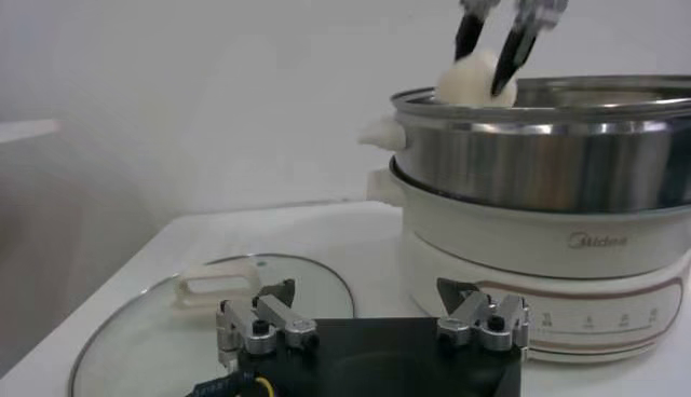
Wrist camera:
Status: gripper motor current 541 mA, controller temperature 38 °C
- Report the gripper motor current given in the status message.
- 541 mA
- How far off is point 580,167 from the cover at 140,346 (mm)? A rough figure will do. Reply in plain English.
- Roughly 427 mm in a straight line.
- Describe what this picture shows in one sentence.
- A gripper holds a round white bun-like item at the rim of a Midea electric cooker with a metal steamer on top, while a glass lid lies on the white table to the left and another gripper's jaws show at the bottom.
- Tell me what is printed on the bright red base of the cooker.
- The cooker's base is white, not red, and it has the Midea brand name on it.
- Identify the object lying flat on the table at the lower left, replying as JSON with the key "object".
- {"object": "glass lid with a pale handle"}
